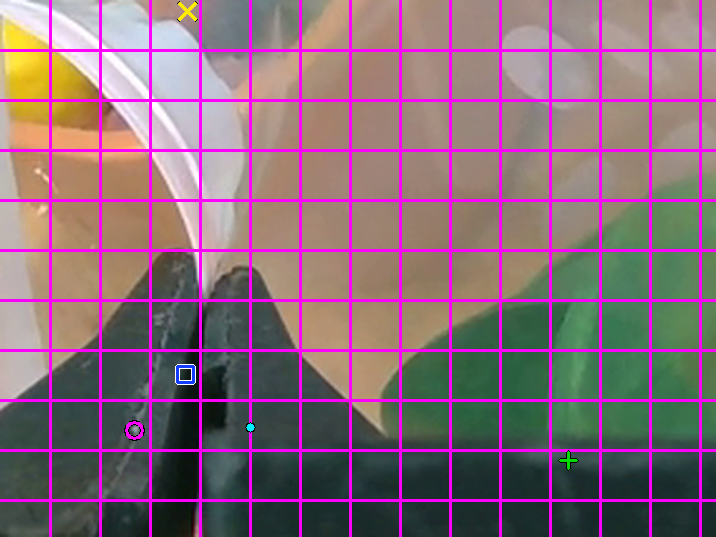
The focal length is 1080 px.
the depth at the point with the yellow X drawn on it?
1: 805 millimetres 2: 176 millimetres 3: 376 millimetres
2
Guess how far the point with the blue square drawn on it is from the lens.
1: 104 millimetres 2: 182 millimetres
1
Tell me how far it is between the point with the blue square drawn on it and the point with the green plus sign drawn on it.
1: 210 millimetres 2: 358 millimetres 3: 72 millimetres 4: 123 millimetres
3
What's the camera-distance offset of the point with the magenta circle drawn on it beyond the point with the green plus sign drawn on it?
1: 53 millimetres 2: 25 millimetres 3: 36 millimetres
1
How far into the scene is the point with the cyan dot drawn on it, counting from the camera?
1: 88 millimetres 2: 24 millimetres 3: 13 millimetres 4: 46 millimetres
1
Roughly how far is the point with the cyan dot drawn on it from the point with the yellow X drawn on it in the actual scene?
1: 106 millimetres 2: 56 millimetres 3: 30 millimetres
1
